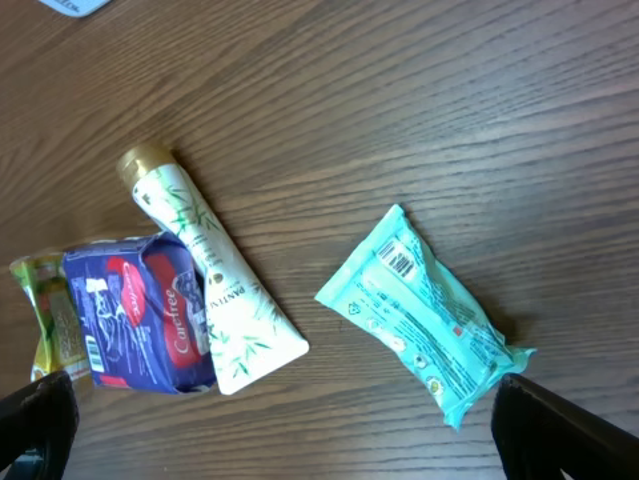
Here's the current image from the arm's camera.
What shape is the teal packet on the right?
It is roughly rectangular and puffy, with flat crimped ends.
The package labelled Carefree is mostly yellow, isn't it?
Purple
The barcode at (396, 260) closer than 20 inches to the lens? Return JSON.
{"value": true}
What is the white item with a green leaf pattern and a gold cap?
A squeeze tube
